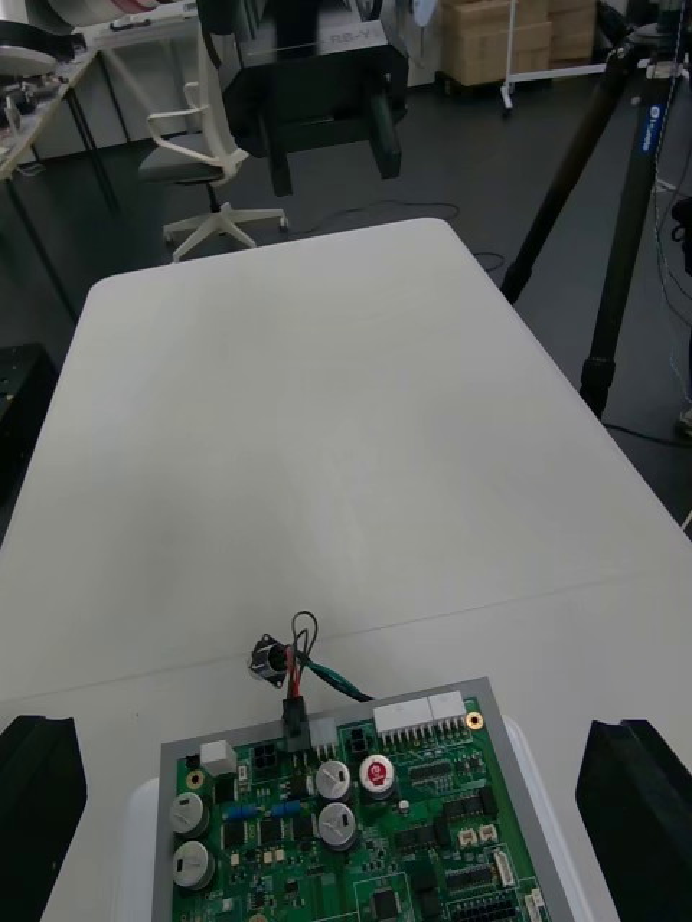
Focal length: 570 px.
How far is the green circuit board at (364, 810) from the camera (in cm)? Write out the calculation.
Actual span ≈ 15.3 cm
Edges: (209, 810), (512, 810)
Span in pixels = 512 - 209 = 303 px
Distance from the camera = focal length · actual span / span in pixels = 570 · 15.3 / 303 = 28.8 cm
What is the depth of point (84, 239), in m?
3.241
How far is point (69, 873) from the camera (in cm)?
40.7
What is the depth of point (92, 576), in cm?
60.0
